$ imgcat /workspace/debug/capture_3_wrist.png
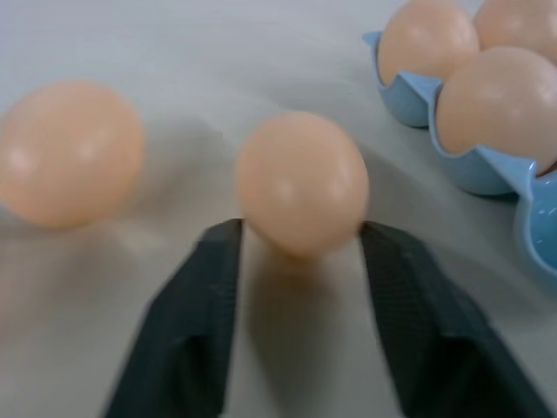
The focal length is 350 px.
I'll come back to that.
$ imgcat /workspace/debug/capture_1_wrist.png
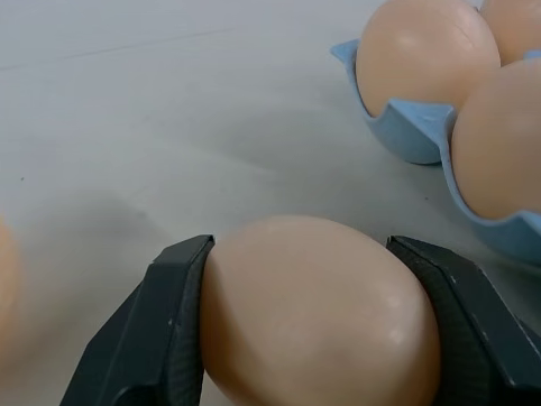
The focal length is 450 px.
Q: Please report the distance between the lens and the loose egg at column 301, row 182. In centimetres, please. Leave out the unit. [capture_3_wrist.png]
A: 9.2
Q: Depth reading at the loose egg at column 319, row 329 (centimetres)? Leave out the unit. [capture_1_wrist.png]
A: 6.8
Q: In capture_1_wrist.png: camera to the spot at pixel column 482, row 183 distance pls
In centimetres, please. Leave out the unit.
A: 10.4
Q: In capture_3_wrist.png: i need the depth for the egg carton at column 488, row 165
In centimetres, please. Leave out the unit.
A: 11.3
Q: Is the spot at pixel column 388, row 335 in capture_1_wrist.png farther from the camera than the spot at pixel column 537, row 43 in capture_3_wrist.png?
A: No.
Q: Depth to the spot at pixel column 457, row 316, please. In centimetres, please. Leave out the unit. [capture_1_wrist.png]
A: 6.8
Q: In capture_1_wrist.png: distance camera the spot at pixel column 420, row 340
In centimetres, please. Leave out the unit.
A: 7.0
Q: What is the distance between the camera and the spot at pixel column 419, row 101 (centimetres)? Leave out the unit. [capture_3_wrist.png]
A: 14.1
